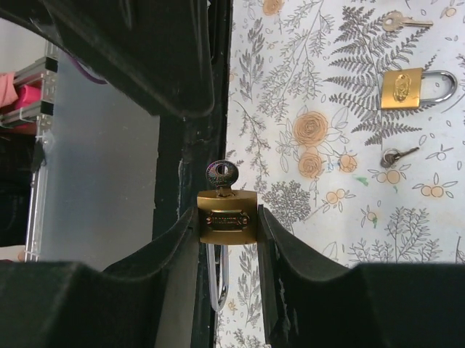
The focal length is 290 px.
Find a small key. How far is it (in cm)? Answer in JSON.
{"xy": [394, 21], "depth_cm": 27.9}
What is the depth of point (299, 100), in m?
0.328
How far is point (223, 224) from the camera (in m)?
0.140
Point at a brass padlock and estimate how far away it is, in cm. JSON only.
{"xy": [227, 209], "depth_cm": 13.8}
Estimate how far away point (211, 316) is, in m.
0.371
